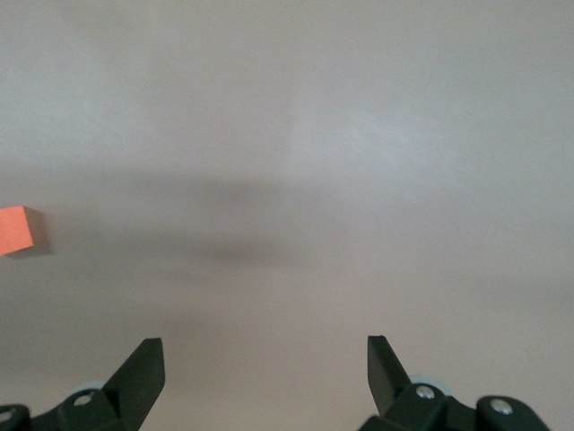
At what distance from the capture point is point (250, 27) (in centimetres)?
44.9

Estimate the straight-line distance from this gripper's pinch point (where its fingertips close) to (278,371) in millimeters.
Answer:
396

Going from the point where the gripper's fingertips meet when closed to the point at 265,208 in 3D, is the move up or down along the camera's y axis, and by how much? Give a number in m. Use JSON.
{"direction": "up", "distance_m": 0.071}

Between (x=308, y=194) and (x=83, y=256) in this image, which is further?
(x=83, y=256)

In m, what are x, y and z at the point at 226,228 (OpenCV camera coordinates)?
(-0.089, 0.016, 0.492)

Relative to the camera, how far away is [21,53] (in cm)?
47.2

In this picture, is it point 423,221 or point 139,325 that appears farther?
point 139,325

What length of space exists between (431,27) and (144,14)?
37.3 centimetres

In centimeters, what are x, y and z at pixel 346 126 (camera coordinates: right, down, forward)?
(7.6, -12.0, 46.0)

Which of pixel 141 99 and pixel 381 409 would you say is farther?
pixel 141 99

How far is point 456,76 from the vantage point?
1.450ft

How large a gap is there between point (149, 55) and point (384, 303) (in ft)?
1.54

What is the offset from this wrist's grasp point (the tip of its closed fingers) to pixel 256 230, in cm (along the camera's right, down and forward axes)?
(-3.5, -4.1, 32.6)

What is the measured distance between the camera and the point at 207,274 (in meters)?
0.50

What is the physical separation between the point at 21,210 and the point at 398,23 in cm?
58.4

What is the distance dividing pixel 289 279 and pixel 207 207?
6.07 inches

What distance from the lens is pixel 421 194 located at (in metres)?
0.47

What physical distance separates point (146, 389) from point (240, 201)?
365 millimetres

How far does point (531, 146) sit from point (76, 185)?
24.66 inches

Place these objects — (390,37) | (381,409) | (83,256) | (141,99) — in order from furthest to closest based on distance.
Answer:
(83,256)
(141,99)
(390,37)
(381,409)

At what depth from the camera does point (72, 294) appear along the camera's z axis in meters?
0.52

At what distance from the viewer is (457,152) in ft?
1.50

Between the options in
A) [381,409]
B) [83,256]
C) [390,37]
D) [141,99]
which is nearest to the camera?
[381,409]

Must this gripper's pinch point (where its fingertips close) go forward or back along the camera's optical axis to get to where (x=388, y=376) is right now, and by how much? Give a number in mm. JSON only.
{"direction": "back", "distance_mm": 47}

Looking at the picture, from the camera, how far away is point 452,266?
1.573 ft

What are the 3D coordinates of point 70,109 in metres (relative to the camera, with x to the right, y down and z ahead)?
(-0.305, -0.149, 0.480)

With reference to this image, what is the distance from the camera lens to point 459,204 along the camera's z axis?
466mm
